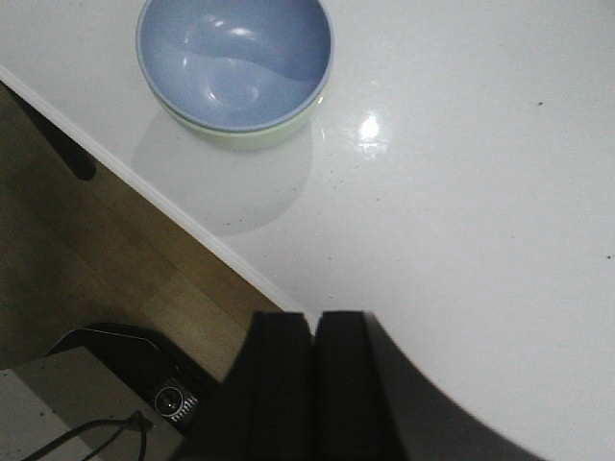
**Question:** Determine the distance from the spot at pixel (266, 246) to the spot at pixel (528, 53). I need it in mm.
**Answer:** about 292 millimeters

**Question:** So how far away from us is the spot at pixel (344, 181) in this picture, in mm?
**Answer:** about 373 millimeters

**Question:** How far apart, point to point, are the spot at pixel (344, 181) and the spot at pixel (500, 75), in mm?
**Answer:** about 173 millimeters

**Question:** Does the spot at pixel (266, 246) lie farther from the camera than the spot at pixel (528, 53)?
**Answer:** no

